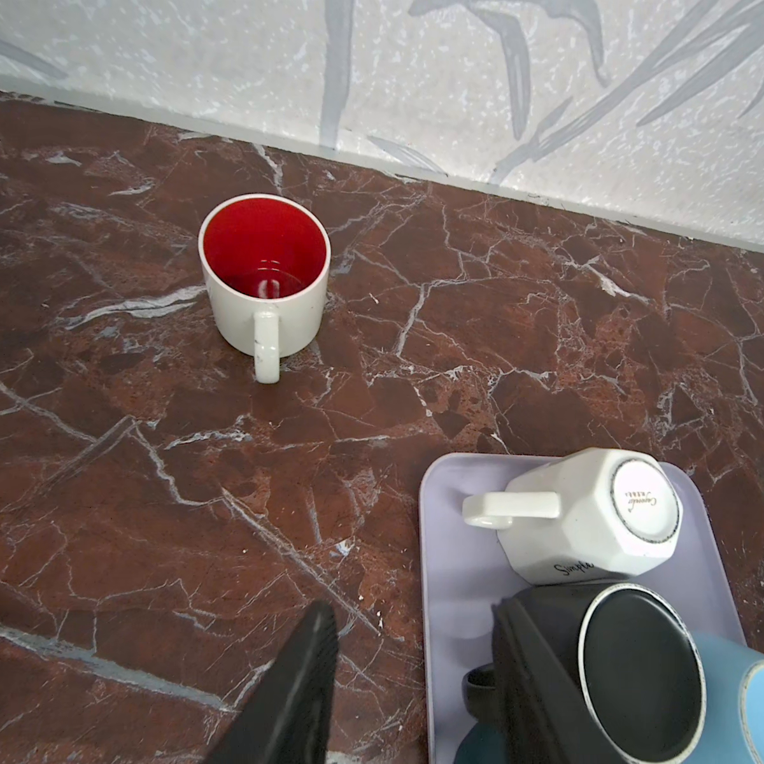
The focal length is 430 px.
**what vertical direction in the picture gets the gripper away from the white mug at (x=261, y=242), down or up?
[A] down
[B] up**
A

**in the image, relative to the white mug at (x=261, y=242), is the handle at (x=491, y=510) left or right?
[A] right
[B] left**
A

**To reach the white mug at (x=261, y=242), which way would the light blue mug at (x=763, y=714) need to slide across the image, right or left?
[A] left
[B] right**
A

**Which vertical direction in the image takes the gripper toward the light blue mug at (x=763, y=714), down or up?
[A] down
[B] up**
A

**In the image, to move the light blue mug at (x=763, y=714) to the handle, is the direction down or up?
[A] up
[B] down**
A

